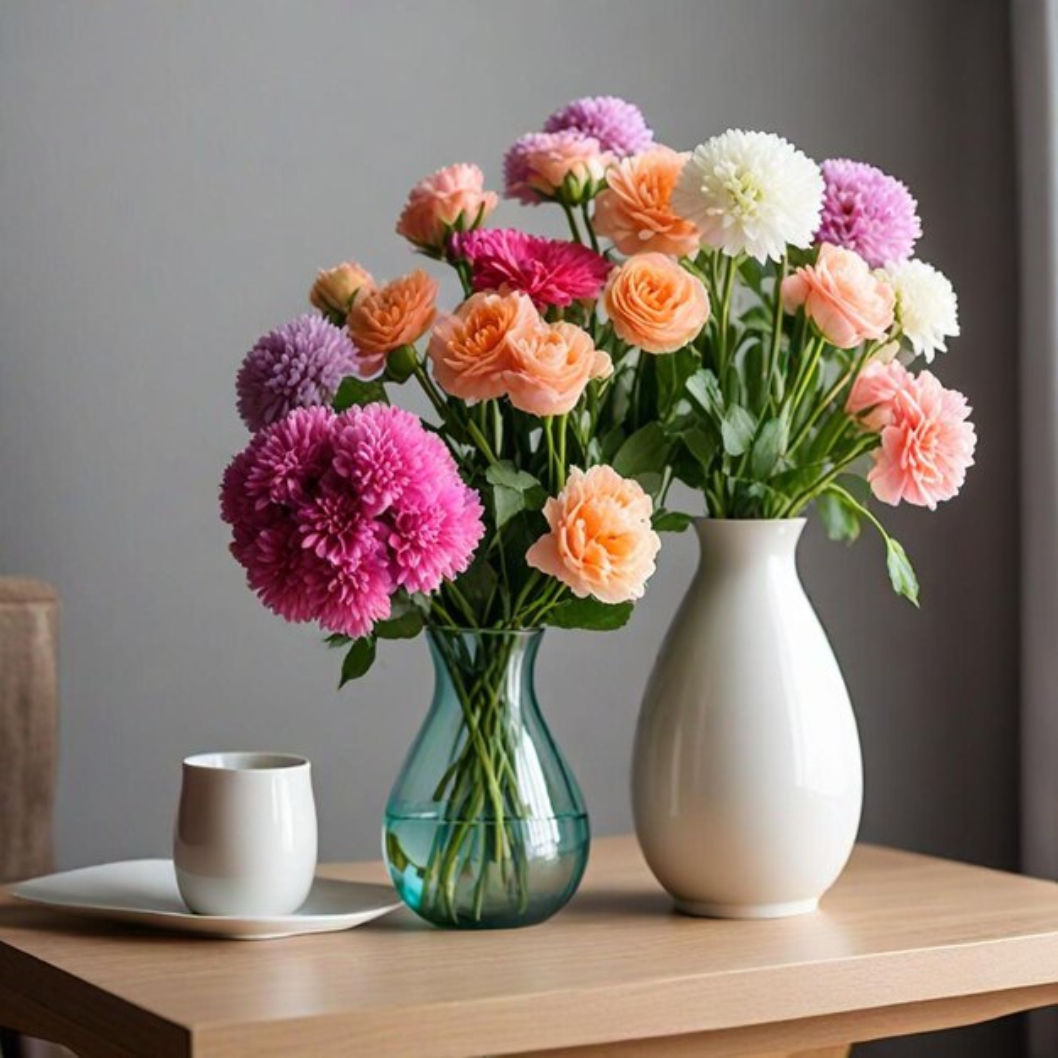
[request] Give me a length estimate for the white ceramic vase located at (747,736). In feet, please. Leave out the unit.
[reply] 0.7
[request] How long is the white saucer from one end to the other in feet? Leave out the unit.
[reply] 0.7
[request] Planning a pinch grasp on the white ceramic vase located at (747,736): how wide is it in feet? Leave out the unit.
[reply] 0.4
